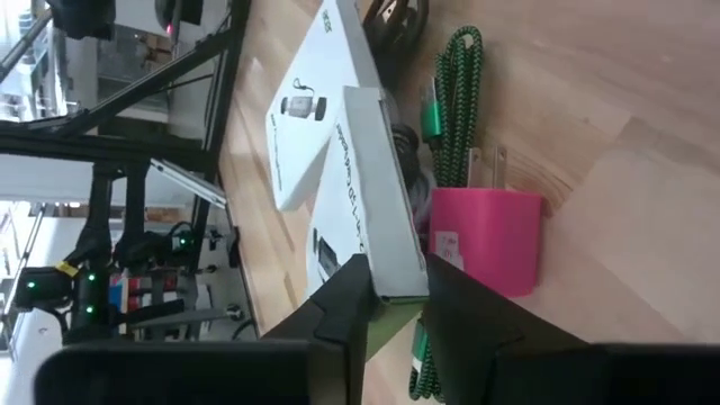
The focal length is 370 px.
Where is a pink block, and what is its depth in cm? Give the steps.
Pixel: (484, 218)
Edge pixels: (431, 237), (537, 245)
Span in pixels = sqrt((537 - 431)^2 + (245 - 237)^2) = 106 px
Physical span ≈ 3.9 cm
Depth = focal length * physical span / span in pixels = 370 * 3.9 / 106 = 13.6 cm
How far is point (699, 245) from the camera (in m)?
0.10
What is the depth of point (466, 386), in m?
0.07
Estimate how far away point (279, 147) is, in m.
0.26
